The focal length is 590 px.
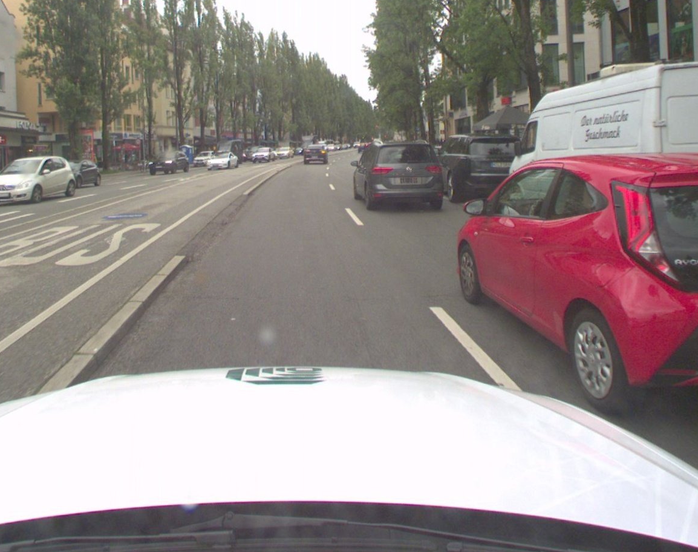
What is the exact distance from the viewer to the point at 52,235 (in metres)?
9.78

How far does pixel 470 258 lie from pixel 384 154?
25.3ft

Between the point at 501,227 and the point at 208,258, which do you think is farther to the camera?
the point at 208,258

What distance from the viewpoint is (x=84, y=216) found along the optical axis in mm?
12794

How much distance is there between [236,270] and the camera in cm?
738

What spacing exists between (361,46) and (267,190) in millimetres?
31779

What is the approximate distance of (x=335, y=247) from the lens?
8.96m

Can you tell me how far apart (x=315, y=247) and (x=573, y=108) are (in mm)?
4874

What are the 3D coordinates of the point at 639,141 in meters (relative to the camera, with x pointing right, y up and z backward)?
(3.80, 1.80, -8.21)

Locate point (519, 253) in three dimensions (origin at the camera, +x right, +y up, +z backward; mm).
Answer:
(1259, 195, -4742)

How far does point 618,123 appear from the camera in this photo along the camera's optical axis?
8.67 metres

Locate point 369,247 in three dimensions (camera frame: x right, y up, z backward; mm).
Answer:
(258, 443, -9072)

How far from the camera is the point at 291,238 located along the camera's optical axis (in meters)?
9.73

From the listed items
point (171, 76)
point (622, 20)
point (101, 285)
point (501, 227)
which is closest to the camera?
point (501, 227)

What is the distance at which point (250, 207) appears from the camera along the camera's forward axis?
1446 cm

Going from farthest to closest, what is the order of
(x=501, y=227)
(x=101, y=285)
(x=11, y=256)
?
(x=11, y=256)
(x=101, y=285)
(x=501, y=227)

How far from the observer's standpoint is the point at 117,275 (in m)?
6.57

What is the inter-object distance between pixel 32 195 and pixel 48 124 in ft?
153

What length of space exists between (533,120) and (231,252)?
6.64m

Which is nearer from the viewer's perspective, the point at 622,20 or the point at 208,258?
the point at 208,258

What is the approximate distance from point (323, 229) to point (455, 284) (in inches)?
181

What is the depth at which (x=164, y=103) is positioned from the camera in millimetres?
71784

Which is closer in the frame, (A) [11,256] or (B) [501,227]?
(B) [501,227]
